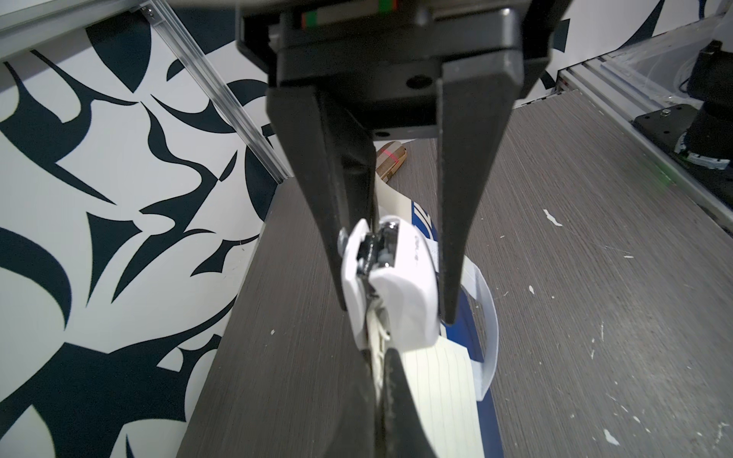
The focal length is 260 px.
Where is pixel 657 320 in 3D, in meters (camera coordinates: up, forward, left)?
(-0.097, 0.263, -0.291)

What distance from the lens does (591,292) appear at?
0.976 ft

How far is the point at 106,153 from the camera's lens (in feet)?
1.231

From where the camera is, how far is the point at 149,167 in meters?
0.426

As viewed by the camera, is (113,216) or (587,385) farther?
(113,216)

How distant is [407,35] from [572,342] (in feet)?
1.108

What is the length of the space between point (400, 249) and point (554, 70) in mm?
710

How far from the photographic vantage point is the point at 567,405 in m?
0.248

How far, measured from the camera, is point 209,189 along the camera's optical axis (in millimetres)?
522

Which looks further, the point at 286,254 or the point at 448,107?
the point at 286,254

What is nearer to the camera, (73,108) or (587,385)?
(587,385)

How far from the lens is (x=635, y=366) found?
9.75 inches

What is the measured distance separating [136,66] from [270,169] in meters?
0.314

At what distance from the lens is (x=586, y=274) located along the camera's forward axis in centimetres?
31.1

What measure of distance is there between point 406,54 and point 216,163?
1.980 feet

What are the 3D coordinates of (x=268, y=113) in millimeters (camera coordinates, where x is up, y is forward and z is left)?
(31, 79, 32)

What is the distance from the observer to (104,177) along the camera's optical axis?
367mm

